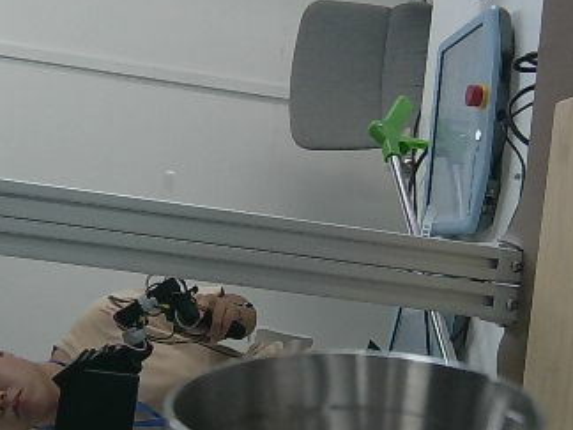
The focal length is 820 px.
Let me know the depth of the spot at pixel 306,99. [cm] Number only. 223
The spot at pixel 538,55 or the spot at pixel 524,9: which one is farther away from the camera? spot at pixel 524,9
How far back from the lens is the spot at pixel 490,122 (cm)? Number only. 105
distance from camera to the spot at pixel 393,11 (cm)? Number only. 230
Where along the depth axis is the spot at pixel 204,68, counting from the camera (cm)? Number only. 267
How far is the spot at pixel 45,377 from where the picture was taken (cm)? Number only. 166
